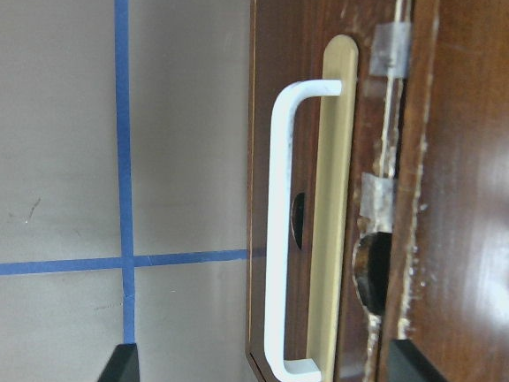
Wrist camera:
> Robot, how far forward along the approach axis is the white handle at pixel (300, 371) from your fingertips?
Around 2.6 inches
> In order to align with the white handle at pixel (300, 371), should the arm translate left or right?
Right
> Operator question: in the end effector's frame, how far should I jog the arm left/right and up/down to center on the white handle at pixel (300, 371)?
Right by 1.1 inches / down by 1.8 inches
